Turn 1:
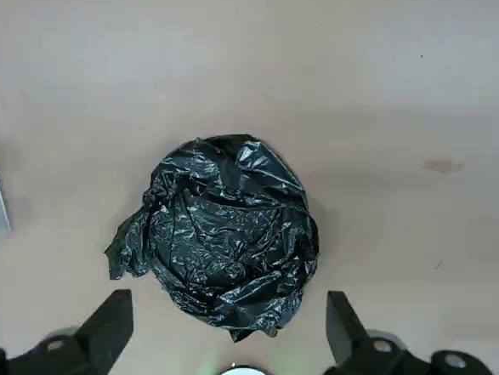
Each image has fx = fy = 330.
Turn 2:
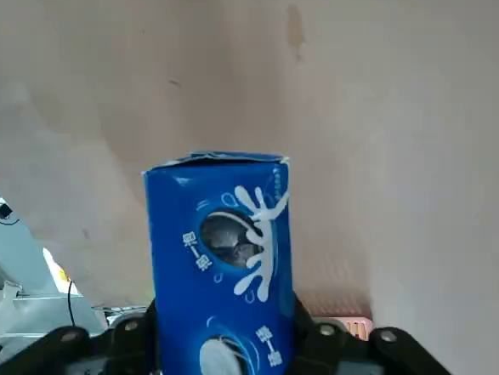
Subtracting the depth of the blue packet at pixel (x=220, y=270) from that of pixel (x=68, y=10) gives 0.40 m.
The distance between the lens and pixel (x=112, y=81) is 0.55 m.
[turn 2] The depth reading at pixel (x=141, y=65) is 0.53 m.
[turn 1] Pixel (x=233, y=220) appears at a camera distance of 0.62 m.
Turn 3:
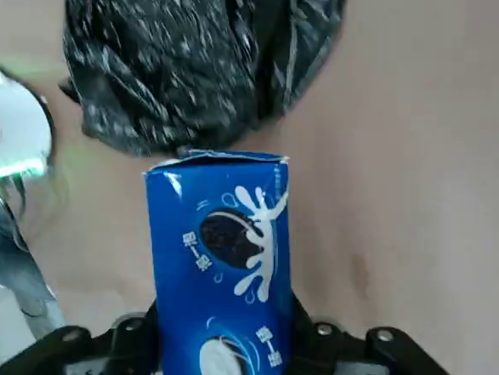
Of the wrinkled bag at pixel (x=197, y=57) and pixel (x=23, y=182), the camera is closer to the wrinkled bag at pixel (x=197, y=57).
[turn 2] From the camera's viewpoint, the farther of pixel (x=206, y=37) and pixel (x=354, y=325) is pixel (x=354, y=325).
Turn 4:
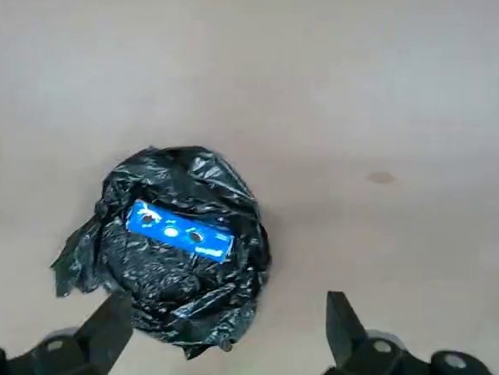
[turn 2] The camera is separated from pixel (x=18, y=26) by 0.53 m.
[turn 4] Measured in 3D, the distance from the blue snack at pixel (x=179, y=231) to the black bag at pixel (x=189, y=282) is 0.13 m.
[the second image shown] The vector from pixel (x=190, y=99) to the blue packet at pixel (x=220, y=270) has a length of 0.49 m.
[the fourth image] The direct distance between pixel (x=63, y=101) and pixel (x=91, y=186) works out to 0.15 m.
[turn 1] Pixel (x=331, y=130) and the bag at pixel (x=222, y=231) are 0.27 m apart.
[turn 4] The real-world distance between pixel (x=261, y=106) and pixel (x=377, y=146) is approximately 0.23 m.
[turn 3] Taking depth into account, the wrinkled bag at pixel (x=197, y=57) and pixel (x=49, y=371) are 0.41 m apart.
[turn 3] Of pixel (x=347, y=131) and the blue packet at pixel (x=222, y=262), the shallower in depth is the blue packet at pixel (x=222, y=262).
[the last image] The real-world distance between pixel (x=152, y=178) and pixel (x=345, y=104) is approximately 0.37 m.
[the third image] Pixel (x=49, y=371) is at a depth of 0.09 m.
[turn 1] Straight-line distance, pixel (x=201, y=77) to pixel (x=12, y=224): 0.46 m.
